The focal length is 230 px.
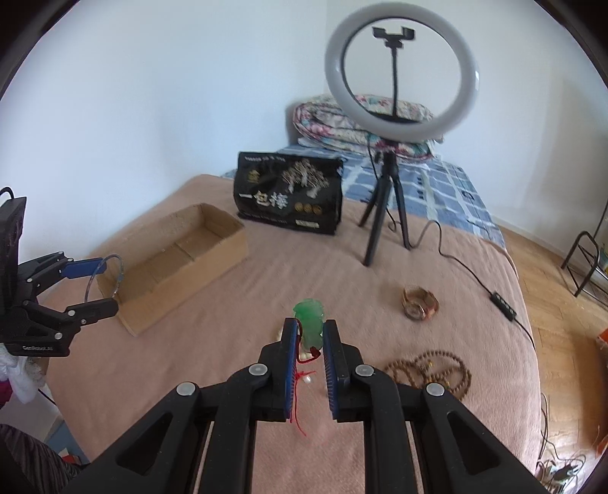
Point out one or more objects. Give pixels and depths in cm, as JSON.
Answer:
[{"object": "green pendant", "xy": [310, 317], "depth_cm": 12.2}]

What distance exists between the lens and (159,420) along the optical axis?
4.6 centimetres

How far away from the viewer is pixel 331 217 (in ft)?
1.476

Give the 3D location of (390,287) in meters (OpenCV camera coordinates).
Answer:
(0.140, 0.039, 0.368)

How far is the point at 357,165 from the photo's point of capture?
908mm

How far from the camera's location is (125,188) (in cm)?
47.2

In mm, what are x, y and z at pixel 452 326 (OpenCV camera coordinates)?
(226, 97, 301)

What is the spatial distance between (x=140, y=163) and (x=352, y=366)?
27.56 inches

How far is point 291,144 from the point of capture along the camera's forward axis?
1.186 metres

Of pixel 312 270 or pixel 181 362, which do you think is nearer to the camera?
pixel 181 362

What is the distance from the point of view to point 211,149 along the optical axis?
712 millimetres

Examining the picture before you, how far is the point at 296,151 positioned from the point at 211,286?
0.928 m

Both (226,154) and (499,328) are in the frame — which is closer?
(499,328)

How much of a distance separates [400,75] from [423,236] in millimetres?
1294

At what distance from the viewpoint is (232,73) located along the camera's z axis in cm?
61.9

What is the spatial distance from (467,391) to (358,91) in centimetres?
164.1

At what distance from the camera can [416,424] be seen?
5.6 cm

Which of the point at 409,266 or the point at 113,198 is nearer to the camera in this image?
the point at 409,266
